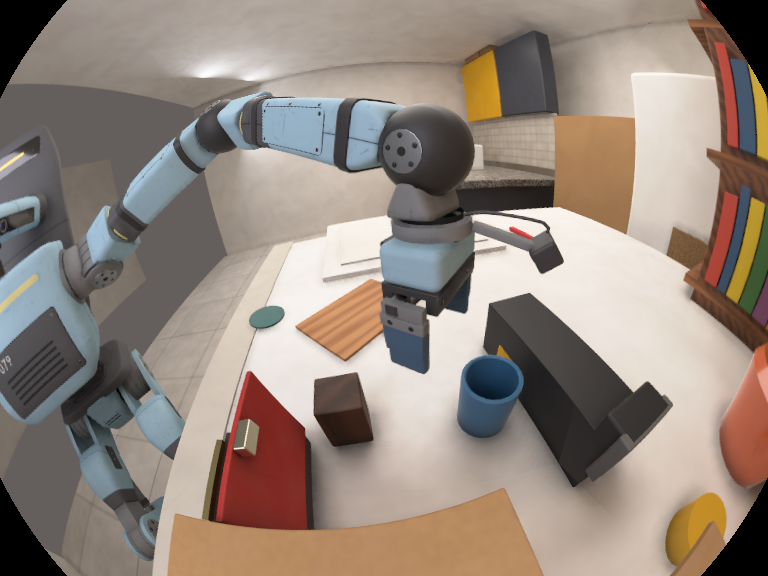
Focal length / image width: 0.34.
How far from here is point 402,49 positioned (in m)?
2.459

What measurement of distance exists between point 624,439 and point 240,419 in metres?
0.346

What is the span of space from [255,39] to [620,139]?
330.3cm

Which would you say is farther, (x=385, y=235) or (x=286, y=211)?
(x=286, y=211)

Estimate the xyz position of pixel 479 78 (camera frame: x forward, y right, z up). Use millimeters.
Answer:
(2651, 1363, 2990)

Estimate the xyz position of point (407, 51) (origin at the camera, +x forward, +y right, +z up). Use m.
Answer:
(2.537, 0.330, 3.320)

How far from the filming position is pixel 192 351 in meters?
1.727

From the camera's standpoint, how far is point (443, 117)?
0.477 feet

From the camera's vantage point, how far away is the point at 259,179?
3485mm

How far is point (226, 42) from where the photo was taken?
1.334 m

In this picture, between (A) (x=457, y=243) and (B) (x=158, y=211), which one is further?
(B) (x=158, y=211)

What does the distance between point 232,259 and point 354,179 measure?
236.1cm

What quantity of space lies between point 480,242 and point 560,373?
2.187 ft

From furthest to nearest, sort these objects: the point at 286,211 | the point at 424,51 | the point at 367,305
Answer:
the point at 286,211
the point at 424,51
the point at 367,305

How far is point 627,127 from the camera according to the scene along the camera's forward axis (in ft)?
3.005

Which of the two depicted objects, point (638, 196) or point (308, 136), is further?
point (638, 196)

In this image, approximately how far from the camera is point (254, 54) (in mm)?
1805

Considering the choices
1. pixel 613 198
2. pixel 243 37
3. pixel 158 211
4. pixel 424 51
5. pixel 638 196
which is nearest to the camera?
pixel 158 211

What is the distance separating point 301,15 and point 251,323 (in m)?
2.689

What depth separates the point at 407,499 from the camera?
23.6 centimetres

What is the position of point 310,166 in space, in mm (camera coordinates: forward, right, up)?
(3561, -1130, 1868)

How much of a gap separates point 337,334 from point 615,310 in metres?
0.672

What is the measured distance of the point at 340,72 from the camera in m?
2.907
